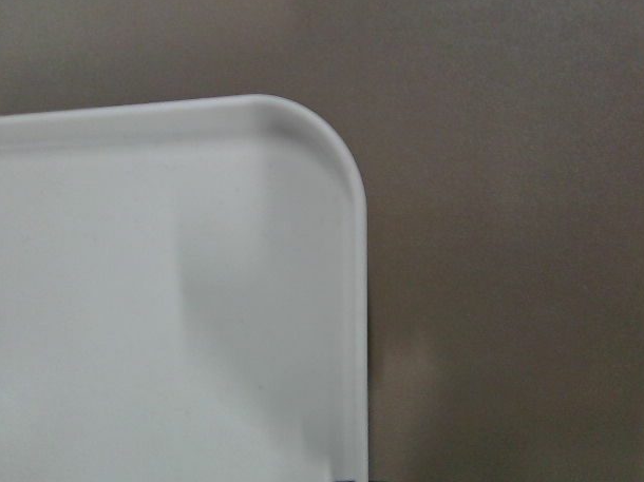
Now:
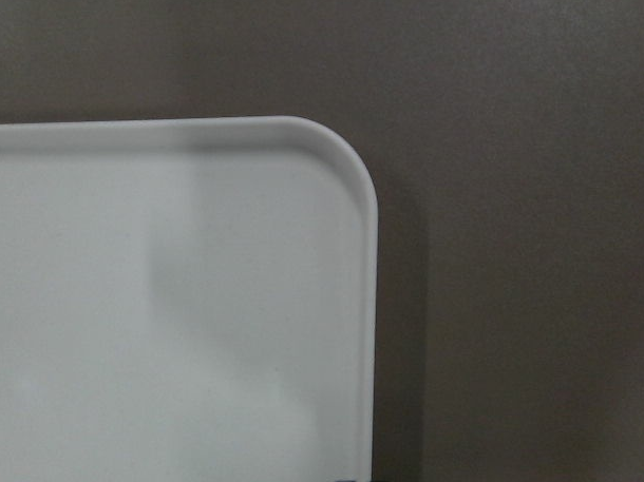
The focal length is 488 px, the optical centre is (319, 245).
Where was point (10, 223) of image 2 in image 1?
out of view
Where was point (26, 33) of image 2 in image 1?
out of view
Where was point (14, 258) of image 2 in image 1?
out of view
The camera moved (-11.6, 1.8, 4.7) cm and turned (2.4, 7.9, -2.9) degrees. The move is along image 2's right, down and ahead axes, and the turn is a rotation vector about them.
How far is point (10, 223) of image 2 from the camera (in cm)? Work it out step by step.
Match in image 1: out of view, so can't triangulate
Depth ≈ 20.9 cm
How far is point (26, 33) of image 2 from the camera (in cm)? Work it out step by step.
Match in image 1: out of view, so can't triangulate
Depth ≈ 21.0 cm
